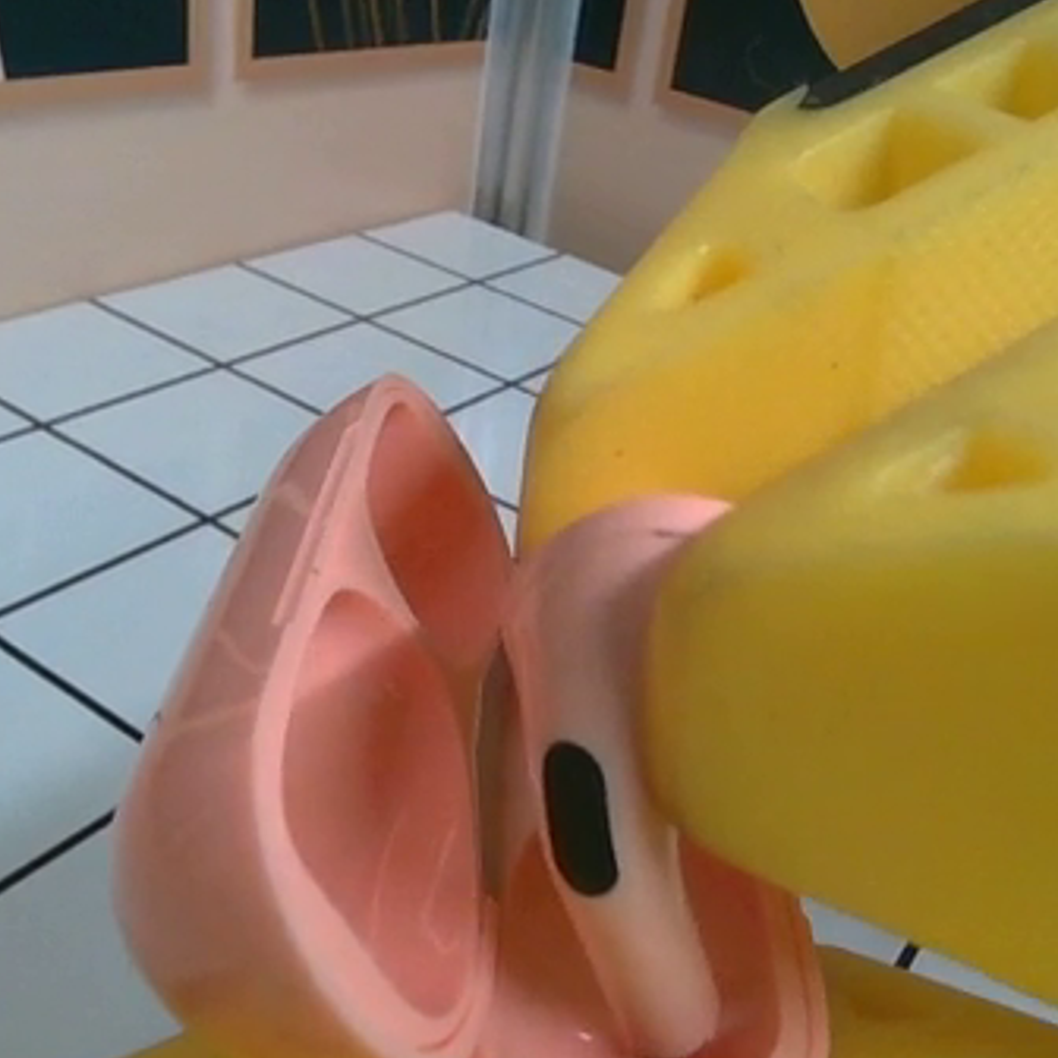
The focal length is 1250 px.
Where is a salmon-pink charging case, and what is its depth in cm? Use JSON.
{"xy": [313, 921], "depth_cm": 5.5}
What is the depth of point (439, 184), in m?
0.844
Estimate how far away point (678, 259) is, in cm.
7.5
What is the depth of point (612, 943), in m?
0.066
